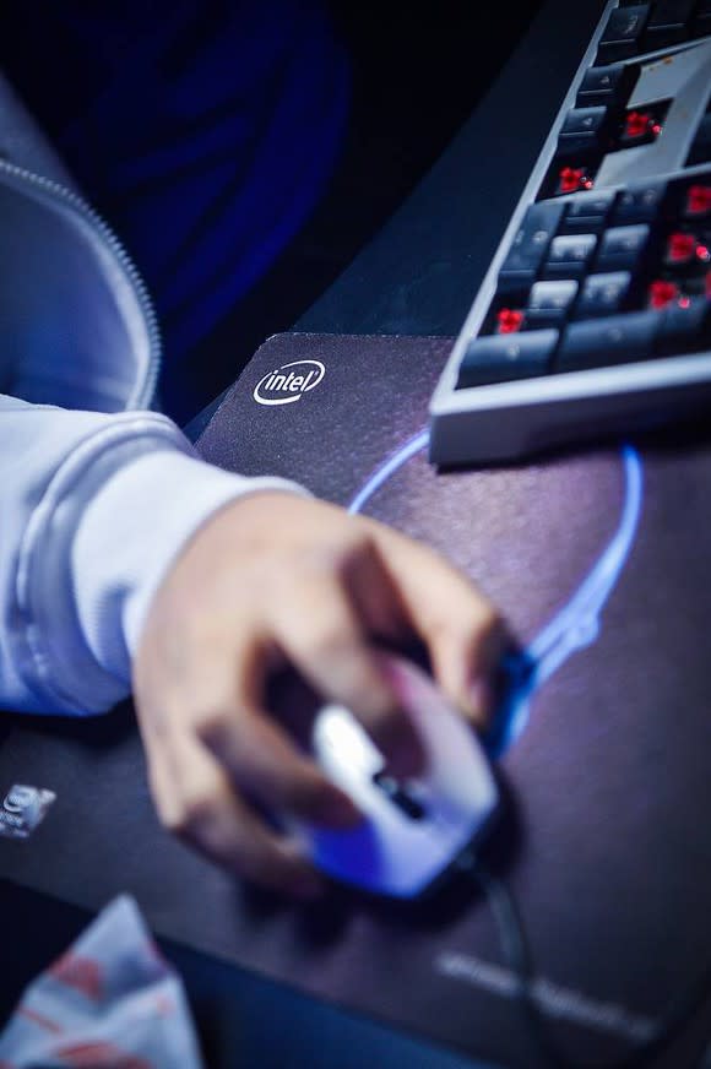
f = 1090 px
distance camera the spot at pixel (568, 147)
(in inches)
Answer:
About 22.8 inches
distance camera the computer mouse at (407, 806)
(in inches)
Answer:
About 15.4 inches
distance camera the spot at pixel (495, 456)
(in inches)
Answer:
About 20.0 inches
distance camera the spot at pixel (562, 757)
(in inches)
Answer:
About 16.0 inches
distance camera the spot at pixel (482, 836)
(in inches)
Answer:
About 15.5 inches
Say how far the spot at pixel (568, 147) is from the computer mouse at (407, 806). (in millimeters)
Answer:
About 369 millimeters
